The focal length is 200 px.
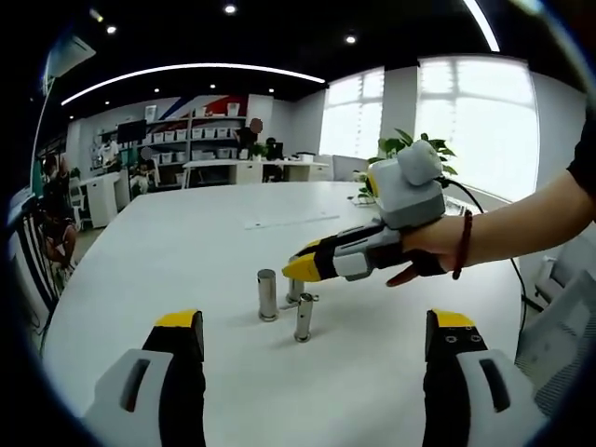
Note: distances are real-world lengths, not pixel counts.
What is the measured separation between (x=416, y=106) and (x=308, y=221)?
9.194 feet

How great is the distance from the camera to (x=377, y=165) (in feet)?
0.570

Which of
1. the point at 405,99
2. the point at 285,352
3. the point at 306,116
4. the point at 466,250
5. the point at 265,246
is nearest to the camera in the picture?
the point at 466,250

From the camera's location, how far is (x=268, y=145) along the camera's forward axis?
353.4 cm

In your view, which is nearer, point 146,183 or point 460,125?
point 460,125

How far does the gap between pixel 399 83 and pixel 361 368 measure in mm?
3476

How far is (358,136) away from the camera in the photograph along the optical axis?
340.4 cm

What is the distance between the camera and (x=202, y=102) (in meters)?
4.015

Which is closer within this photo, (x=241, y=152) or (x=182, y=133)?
(x=241, y=152)

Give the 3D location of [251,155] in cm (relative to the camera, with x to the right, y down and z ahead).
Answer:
(-104.1, -127.0, 328.1)

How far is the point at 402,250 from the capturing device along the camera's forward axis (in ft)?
0.560

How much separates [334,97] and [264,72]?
6.306 ft

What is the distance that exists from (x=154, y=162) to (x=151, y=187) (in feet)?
1.968

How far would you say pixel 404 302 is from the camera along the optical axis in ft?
0.846

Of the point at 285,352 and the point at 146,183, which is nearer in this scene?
the point at 285,352

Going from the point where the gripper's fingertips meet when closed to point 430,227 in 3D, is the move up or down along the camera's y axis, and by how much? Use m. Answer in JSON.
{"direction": "up", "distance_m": 0.058}

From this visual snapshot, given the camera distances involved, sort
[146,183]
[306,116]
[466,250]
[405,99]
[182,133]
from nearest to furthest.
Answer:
1. [466,250]
2. [405,99]
3. [146,183]
4. [182,133]
5. [306,116]

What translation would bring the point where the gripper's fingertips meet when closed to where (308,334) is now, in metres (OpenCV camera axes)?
(-0.005, 0.060, 0.079)

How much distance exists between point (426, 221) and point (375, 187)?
5.9 centimetres

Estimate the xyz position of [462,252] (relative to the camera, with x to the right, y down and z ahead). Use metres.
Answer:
(0.137, 0.023, 0.137)

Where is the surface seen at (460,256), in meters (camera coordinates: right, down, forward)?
(0.136, 0.027, 0.140)

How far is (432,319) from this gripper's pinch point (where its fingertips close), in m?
0.071

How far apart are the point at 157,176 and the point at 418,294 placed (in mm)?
4954

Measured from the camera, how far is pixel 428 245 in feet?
0.518

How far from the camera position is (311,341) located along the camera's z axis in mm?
192

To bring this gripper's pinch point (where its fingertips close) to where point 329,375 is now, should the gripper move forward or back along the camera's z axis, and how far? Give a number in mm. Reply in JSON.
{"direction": "forward", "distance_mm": 35}

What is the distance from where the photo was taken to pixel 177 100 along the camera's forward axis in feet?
11.841
